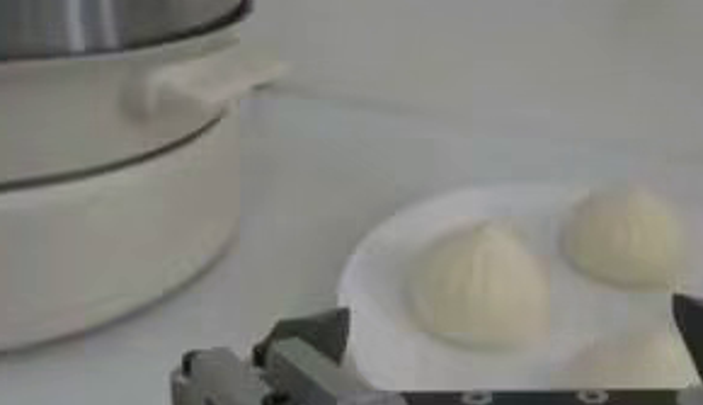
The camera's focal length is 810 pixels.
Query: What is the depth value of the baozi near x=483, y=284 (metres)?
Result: 0.442 m
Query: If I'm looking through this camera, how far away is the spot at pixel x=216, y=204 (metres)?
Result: 0.474 m
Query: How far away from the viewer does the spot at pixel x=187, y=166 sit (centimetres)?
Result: 43.6 cm
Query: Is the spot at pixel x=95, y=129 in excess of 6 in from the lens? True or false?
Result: True
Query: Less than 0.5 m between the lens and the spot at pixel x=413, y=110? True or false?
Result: False
